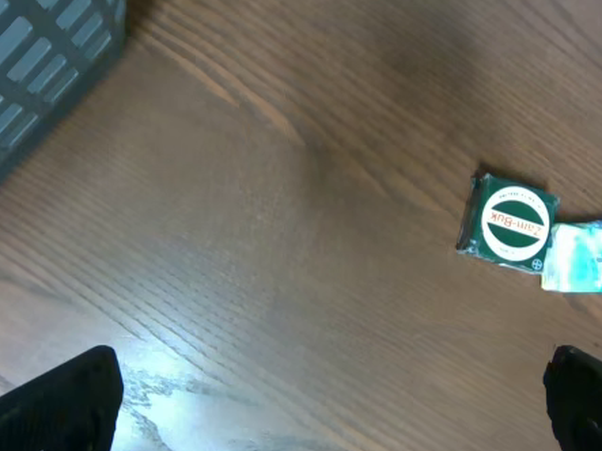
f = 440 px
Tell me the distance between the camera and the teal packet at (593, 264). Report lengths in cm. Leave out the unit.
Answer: 33.2
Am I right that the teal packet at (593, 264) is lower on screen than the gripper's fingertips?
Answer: No
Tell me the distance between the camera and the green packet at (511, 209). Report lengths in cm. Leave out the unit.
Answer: 33.1
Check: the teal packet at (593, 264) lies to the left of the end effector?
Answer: No
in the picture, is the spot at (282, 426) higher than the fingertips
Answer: No
